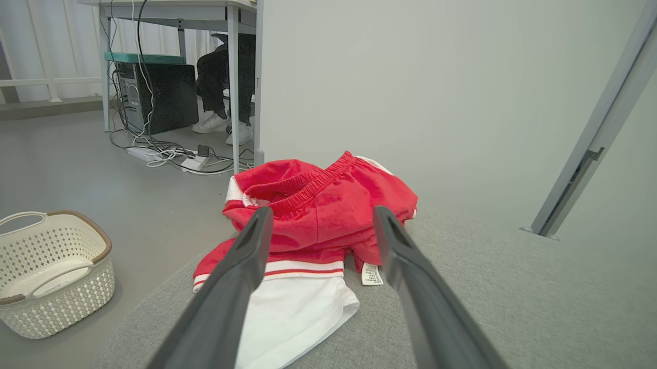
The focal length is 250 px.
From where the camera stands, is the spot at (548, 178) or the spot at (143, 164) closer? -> spot at (548, 178)
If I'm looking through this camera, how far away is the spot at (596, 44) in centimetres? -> 52.7
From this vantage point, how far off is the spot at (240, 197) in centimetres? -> 31.9
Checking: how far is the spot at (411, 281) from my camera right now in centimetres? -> 7.1
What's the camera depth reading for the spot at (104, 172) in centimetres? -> 120.3
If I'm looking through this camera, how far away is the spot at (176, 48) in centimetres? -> 186.8
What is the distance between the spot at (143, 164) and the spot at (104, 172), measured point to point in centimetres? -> 18.0
